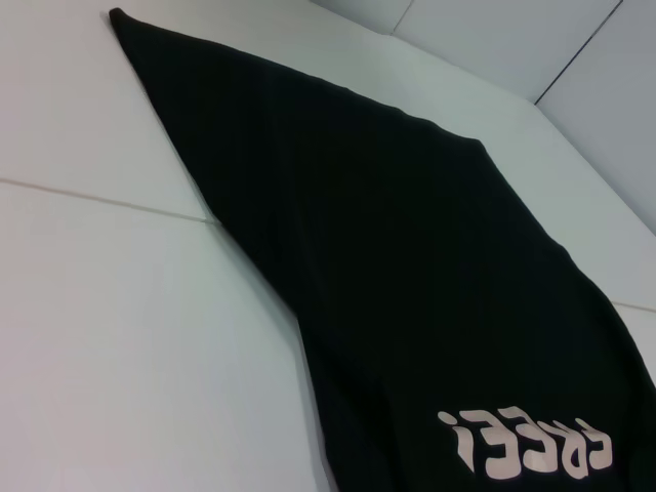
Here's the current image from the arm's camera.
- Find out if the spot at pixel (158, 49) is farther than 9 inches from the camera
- Yes.
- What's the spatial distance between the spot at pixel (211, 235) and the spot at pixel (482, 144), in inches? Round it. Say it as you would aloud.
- Twenty-two inches.
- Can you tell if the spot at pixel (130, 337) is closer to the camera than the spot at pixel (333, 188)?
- Yes.
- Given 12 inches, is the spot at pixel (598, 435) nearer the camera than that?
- No.
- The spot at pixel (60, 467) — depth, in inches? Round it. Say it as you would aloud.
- Ten inches.
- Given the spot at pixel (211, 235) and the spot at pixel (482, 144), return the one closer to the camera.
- The spot at pixel (211, 235).
